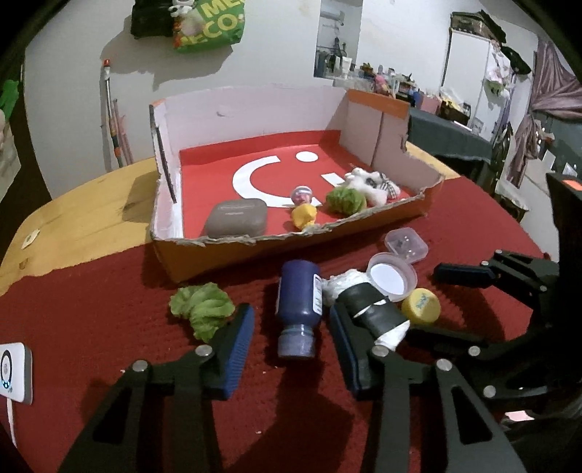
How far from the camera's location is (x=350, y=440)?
0.285ft

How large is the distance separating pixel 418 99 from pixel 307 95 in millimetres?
1366

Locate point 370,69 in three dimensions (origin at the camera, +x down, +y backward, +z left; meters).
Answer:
(-1.164, -0.992, -0.504)

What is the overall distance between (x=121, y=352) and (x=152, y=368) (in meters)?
0.080

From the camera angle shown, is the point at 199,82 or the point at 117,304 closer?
the point at 117,304

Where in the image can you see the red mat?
(91, 327)

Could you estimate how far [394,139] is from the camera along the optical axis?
0.245 metres

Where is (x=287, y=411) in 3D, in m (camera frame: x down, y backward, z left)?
(0.086, -0.099, 0.002)

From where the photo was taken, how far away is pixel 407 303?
138mm

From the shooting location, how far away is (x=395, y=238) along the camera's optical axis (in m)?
0.182

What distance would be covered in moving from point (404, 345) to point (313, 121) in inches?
12.73

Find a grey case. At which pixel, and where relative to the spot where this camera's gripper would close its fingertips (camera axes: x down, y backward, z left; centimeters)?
[236, 223], offset (-5.6, -2.9, 4.0)

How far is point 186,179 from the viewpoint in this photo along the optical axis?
0.822 ft

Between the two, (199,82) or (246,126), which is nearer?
(246,126)

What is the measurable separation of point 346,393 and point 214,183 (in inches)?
9.64

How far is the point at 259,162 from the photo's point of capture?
28.7 centimetres

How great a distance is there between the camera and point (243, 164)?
0.281 m

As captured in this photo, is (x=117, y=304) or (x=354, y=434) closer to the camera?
(x=354, y=434)

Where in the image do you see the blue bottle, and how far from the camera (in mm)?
(298, 303), 118 mm

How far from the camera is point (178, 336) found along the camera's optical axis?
0.124 m
